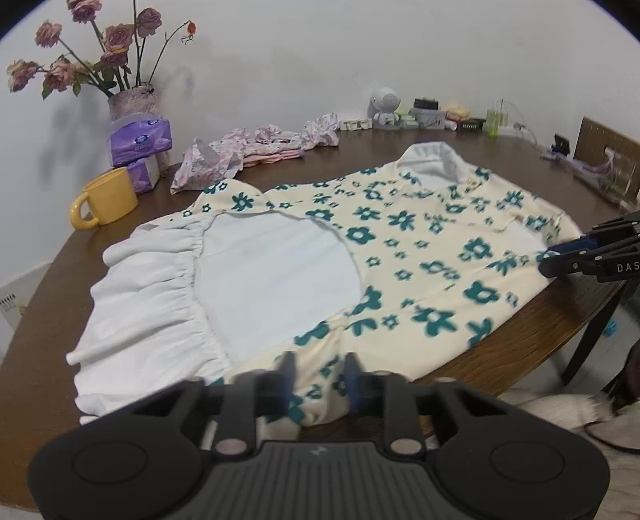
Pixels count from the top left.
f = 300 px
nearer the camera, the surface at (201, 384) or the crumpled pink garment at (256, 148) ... the surface at (201, 384)
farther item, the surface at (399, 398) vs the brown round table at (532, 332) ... the brown round table at (532, 332)
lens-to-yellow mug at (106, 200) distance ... 39.8 cm
